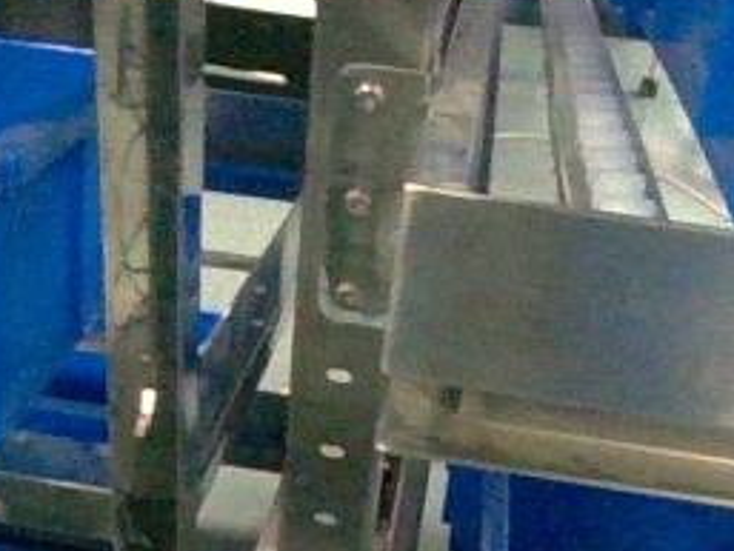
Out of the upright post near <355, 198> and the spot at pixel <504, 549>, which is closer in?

The upright post near <355, 198>.

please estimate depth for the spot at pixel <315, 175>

Approx. 0.519 m.

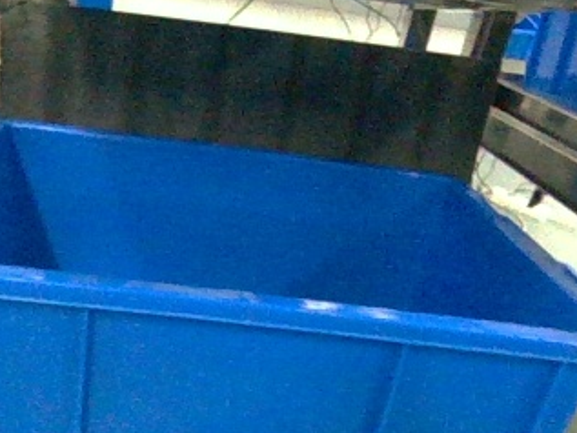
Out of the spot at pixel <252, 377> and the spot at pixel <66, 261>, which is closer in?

The spot at pixel <252, 377>.

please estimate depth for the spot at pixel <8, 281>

Approx. 0.379 m.

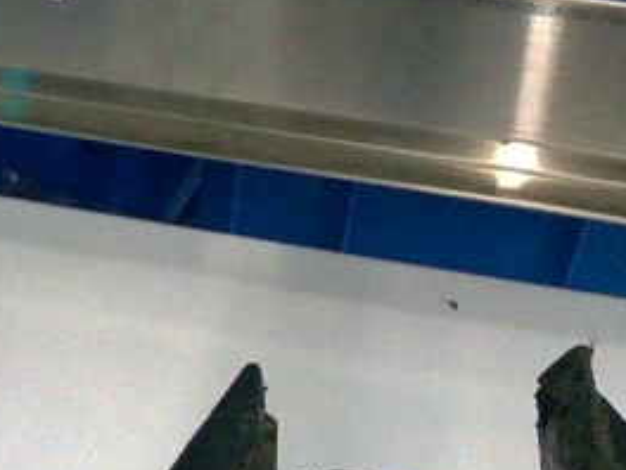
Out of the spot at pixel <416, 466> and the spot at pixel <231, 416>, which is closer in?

The spot at pixel <231, 416>.

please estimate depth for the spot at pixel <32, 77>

Approx. 0.445 m.

